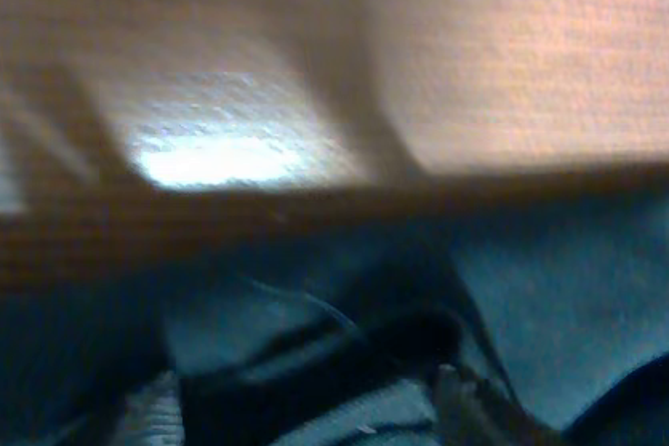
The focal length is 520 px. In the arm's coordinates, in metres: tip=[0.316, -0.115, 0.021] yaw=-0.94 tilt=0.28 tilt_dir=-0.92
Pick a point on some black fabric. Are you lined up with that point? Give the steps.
Black fabric: pixel (608, 283)
Going straight down, the gripper lands at: (276, 323)
Gap right in the image ≈ 0.087 m
Gap up in the image ≈ -0.003 m
Image right, in the arm's axes = (cos(yaw), sin(yaw)) = (cos(-0.94), sin(-0.94)) = (0.590, -0.808)
Image up, in the arm's axes = (-sin(yaw), cos(yaw)) = (0.808, 0.590)
Move = gap right * image right + gap up * image up = 0.087 * (0.590, -0.808) + (-0.003) * (0.808, 0.590) = (0.049, -0.072) m
New position = tip + move = (0.316, -0.115) + (0.049, -0.072) = (0.365, -0.187) m
Length of the move = sqrt(0.049^2 + (-0.072)^2) = 0.087 m
Lined up (within 0.02 m)? 0.087 >= 0.02, so no
